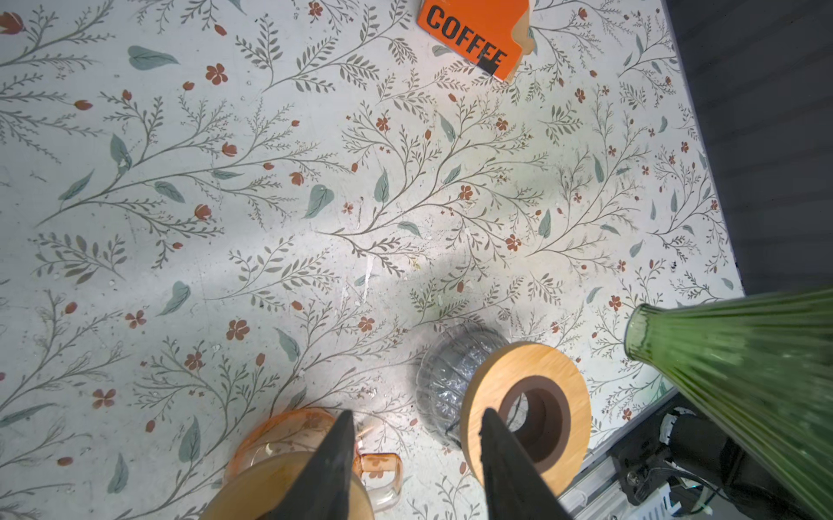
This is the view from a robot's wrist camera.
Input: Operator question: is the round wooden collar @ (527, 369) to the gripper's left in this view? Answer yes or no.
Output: no
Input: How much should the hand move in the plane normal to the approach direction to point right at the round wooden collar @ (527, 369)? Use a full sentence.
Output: To center the round wooden collar @ (527, 369) on the tool axis, the gripper moves 0.077 m right and 0.063 m down.
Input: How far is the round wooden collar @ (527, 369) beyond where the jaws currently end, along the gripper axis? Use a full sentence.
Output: Along the tool axis, the round wooden collar @ (527, 369) sits beyond the tool tip by 0.084 m.
